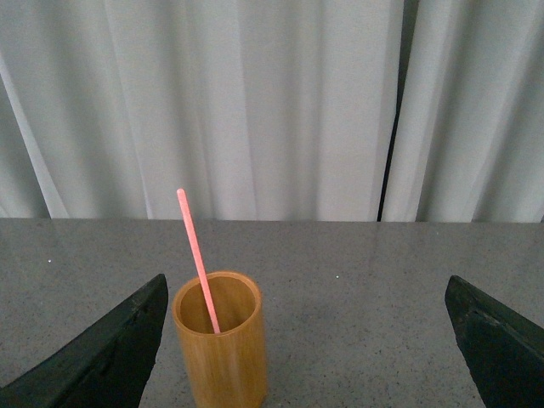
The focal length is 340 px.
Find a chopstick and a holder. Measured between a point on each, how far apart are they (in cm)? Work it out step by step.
Chopstick: at (196, 256), depth ≈ 31.6 cm
Holder: at (219, 344), depth ≈ 27.2 cm
Difference in the image plane ≈ 7.1 cm
Depth difference = 31.6 − 27.2 = 4.4 cm
Total distance = √(difference in the image plane² + depth difference²) = √(7.1² + 4.4²) = 8.4 cm
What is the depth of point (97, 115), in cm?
61.1
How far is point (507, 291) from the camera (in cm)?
48.3
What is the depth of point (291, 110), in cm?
57.1
